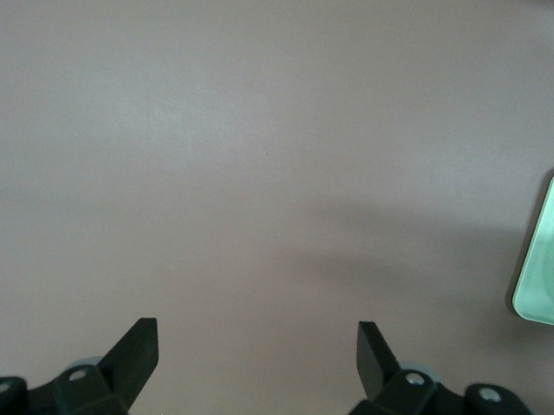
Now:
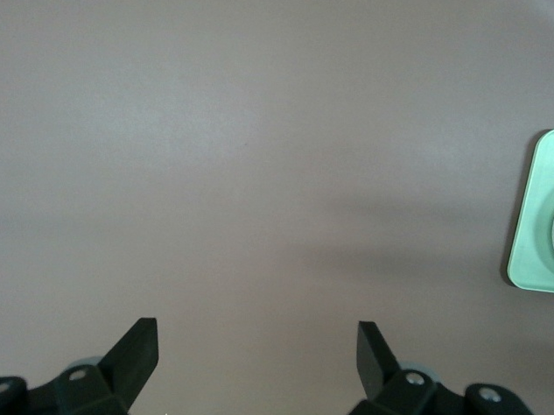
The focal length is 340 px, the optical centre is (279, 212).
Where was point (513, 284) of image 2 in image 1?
[516, 314]
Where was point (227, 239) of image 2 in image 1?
[240, 246]
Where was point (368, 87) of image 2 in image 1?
[393, 108]
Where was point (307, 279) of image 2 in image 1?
[315, 292]
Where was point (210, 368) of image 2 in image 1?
[210, 372]
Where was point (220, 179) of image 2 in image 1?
[239, 186]
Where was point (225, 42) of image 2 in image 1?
[256, 52]
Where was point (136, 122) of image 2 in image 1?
[160, 122]
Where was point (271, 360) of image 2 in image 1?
[272, 369]
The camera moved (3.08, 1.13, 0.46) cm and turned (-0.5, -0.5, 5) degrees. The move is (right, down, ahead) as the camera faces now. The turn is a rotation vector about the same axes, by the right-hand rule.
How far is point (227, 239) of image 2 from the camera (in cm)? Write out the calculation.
Match in image 1: (240, 246)
Lens distortion: small
Without the rotation = (240, 246) rotated by (0.5, 0.5, -5) degrees = (246, 246)
Disparity in x = 246 − 227 = 19 px
Pixels from centre = 246 − 279 = -33 px
Depth = (focal length × move right − pixels from centre × move ahead) ÷ disparity = (340 × 3.08 − (-33) × 0.46) ÷ 19 = (1047.2 − (-15.18)) ÷ 19 = 1062.38 ÷ 19 = 55.9 cm
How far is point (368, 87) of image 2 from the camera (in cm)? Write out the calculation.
Match in image 1: (393, 108)
Lens distortion: small
Without the rotation = (393, 108) rotated by (0.5, 0.5, -5) degrees = (387, 95)
Disparity in x = 387 − 368 = 19 px
Pixels from centre = 387 − 279 = 108 px
Depth = (focal length × move right − pixels from centre × move ahead) ÷ disparity = (340 × 3.08 − 108 × 0.46) ÷ 19 = (1047.2 − 49.68) ÷ 19 = 997.52 ÷ 19 = 52.5 cm
